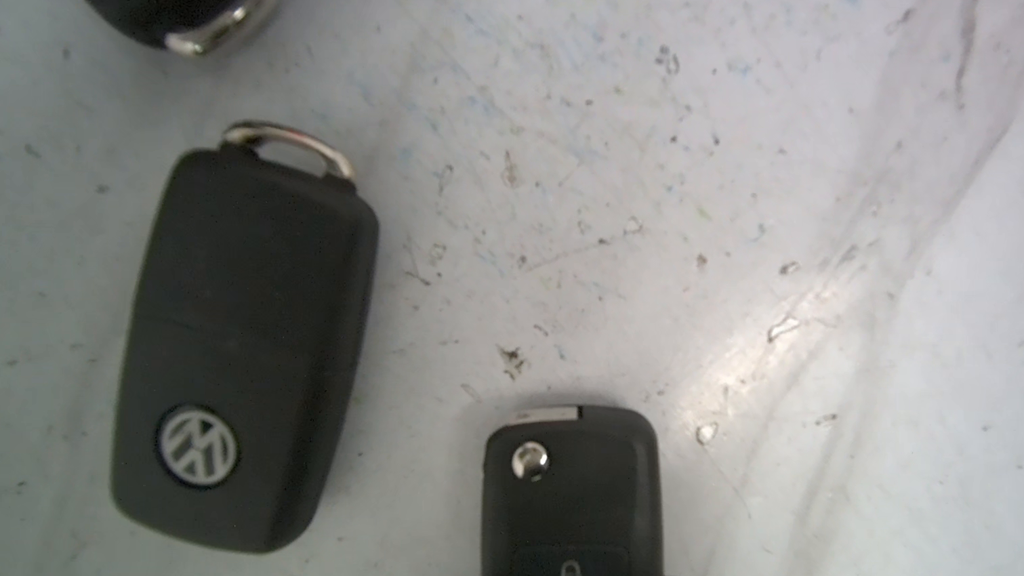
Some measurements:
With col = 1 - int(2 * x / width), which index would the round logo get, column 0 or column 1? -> Column 1
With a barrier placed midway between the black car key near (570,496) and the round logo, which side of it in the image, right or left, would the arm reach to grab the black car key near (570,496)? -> Right
